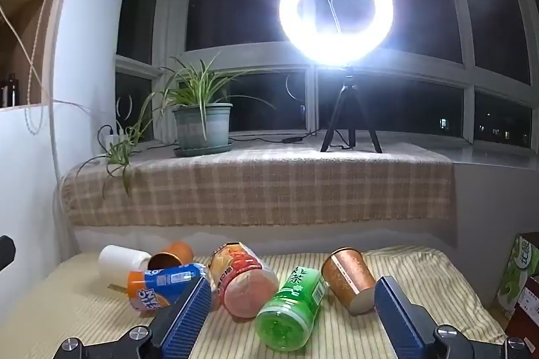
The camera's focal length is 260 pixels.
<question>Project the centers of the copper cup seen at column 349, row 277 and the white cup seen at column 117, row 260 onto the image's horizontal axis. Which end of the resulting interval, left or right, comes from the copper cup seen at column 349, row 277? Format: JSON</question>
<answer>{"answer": "right"}</answer>
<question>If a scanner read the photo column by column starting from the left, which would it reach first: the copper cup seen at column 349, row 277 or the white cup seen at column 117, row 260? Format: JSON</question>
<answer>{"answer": "the white cup"}</answer>
